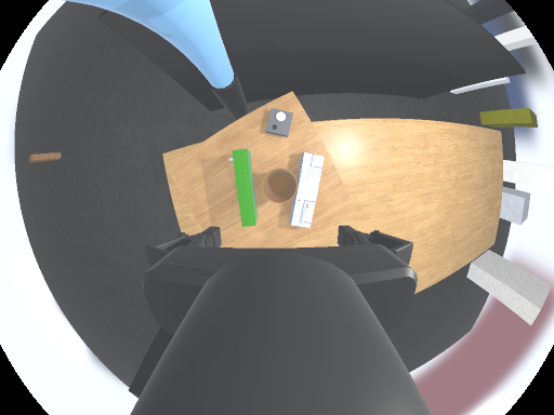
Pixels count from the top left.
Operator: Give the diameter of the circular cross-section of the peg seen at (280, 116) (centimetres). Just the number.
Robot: 2.6
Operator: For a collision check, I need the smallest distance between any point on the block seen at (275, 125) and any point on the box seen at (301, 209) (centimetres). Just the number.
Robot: 6.0
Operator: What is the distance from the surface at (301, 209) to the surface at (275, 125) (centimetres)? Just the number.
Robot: 24.2
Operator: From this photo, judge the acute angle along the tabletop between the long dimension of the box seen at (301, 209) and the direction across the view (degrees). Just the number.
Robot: 81
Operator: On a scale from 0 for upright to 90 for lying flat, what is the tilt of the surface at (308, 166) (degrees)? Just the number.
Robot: 89
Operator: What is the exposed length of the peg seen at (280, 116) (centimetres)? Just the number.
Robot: 0.6
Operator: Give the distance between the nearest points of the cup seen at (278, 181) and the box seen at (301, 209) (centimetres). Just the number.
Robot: 1.3
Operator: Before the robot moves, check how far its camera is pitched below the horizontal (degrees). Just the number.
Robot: 77
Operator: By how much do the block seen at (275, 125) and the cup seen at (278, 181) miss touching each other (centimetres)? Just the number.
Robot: 9.8
